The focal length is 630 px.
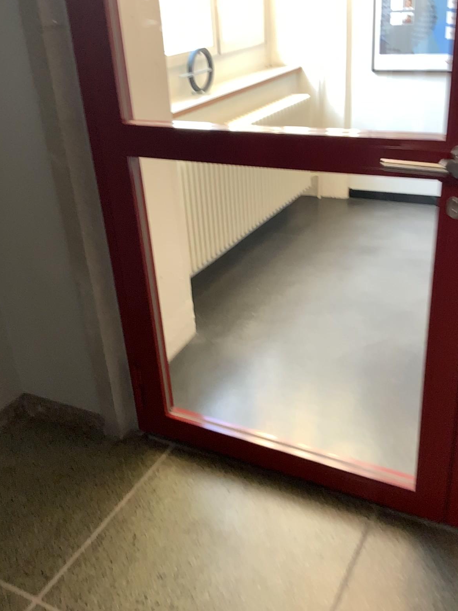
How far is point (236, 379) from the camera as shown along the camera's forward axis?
2544 mm

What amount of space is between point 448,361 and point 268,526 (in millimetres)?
735

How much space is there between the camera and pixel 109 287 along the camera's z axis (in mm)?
2011

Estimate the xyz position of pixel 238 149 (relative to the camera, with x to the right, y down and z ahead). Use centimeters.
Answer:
(3, -40, 161)

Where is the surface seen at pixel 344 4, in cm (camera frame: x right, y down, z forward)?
(72, -186, 386)

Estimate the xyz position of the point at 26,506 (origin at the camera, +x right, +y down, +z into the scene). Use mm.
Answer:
(-639, 633, 2012)

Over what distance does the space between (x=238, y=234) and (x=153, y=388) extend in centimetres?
149

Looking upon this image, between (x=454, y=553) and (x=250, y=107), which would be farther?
(x=250, y=107)

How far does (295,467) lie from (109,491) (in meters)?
0.60

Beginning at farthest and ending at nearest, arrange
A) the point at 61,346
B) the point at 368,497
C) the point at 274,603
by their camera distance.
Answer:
1. the point at 61,346
2. the point at 368,497
3. the point at 274,603

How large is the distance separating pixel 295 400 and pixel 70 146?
123 cm

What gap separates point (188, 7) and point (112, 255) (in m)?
1.93

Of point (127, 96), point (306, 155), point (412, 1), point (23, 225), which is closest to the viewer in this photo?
point (306, 155)

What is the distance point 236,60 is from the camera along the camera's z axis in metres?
3.90

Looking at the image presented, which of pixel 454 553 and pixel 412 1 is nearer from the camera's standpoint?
pixel 454 553

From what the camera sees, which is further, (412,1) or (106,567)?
(412,1)

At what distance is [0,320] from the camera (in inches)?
90.7

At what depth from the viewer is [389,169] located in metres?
1.39

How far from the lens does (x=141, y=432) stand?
88.9 inches

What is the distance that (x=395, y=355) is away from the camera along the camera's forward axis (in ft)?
8.66

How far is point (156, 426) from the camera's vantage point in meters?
2.22

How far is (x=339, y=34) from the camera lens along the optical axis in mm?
3951

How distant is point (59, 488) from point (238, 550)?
0.65 m
